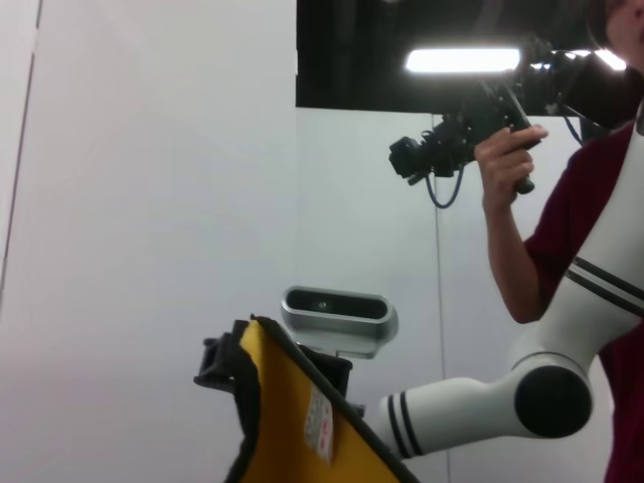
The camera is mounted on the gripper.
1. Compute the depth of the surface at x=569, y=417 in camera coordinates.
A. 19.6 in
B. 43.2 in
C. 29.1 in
A.
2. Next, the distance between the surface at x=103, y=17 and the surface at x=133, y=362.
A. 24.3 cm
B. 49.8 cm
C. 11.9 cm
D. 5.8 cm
B.
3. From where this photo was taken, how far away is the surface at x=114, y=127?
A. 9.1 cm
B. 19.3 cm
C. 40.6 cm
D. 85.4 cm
D.
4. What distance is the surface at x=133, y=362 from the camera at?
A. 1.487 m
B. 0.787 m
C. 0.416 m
B.
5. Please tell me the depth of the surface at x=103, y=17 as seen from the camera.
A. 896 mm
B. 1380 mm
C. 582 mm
A.
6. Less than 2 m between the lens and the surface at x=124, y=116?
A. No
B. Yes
B.
